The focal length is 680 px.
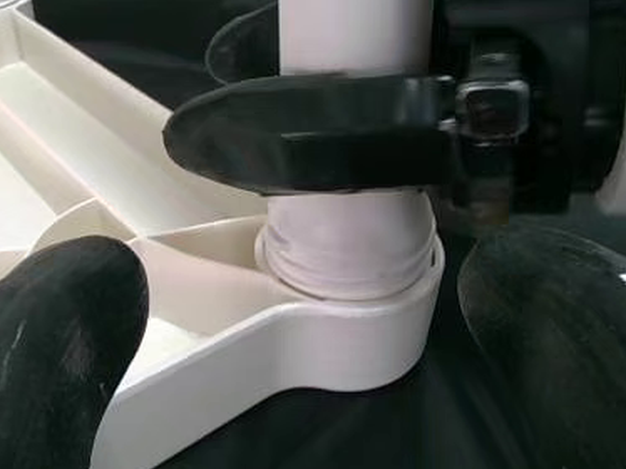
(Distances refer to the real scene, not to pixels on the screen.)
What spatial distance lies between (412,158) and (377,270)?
3.1 cm

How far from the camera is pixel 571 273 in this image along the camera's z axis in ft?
0.26

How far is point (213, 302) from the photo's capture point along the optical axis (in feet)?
0.50

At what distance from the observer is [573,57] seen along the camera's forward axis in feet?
0.39

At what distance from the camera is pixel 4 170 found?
8.98 inches

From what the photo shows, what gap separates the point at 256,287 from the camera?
14.4 centimetres

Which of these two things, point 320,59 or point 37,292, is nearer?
point 37,292

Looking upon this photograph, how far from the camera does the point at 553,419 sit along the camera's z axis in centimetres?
7.9

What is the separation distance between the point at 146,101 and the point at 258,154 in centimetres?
11.9

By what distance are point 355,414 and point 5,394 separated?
10.2 cm

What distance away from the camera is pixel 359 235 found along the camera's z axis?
0.13m

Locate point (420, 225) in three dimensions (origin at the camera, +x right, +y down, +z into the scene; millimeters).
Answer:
(21, -1, 138)

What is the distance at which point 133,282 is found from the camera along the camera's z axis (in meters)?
0.10

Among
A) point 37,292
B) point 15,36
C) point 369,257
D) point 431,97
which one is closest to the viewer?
point 37,292

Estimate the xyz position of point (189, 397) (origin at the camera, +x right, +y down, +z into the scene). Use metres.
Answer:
(-0.024, 0.032, 0.133)

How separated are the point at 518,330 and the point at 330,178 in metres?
0.04

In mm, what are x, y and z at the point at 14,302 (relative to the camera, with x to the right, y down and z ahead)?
(-32, 7, 70)

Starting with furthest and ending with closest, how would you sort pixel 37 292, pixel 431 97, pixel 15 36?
1. pixel 15 36
2. pixel 431 97
3. pixel 37 292

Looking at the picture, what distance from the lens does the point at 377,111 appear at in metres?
0.11

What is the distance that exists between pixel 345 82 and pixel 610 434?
6.6 centimetres

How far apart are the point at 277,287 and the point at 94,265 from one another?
60 millimetres

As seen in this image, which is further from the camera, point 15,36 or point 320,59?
point 15,36

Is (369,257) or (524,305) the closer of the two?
(524,305)
